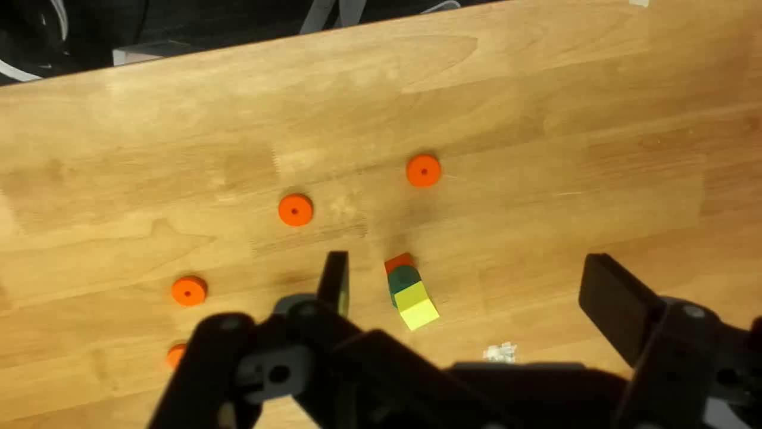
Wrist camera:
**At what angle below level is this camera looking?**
approx. 65°

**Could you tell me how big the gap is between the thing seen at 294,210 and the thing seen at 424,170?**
approx. 4.3 inches

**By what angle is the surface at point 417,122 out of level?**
approx. 0°

